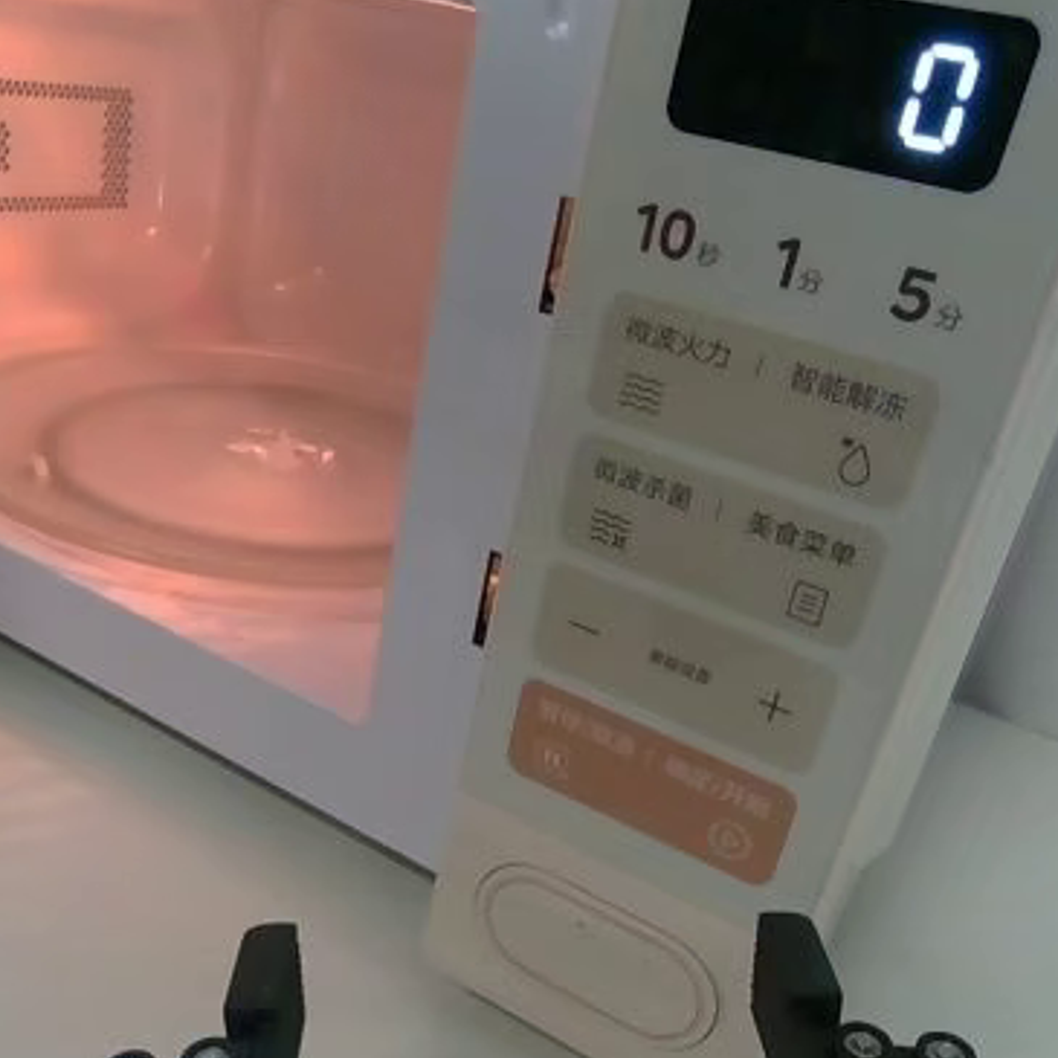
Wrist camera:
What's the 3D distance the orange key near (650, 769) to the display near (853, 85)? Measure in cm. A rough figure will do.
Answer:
13 centimetres
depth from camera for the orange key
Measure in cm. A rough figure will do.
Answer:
23 centimetres
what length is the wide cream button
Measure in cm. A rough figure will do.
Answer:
6 centimetres
